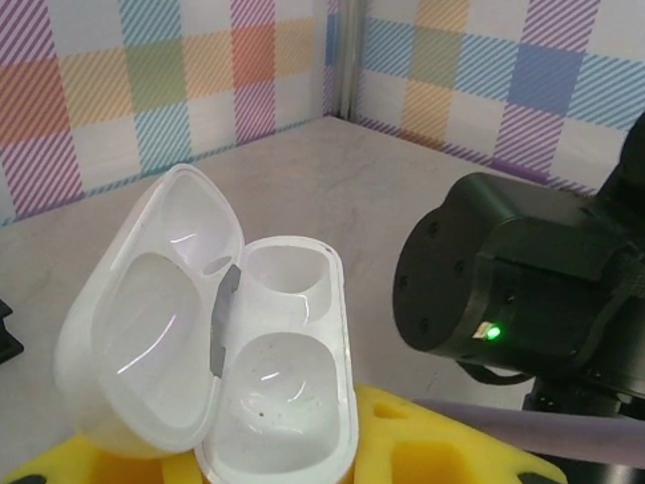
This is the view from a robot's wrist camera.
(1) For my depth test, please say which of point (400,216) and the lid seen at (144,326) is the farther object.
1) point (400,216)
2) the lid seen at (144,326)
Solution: 1) point (400,216)
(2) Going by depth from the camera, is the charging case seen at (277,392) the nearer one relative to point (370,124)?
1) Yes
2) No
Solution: 1) Yes
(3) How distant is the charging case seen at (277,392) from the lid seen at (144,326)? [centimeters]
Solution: 2.1 centimeters
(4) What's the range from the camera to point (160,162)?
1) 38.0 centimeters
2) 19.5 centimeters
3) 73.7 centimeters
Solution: 3) 73.7 centimeters
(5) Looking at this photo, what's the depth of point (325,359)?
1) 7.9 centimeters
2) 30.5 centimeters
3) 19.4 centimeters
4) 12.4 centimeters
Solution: 1) 7.9 centimeters
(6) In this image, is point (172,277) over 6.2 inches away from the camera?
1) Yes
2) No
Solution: 2) No
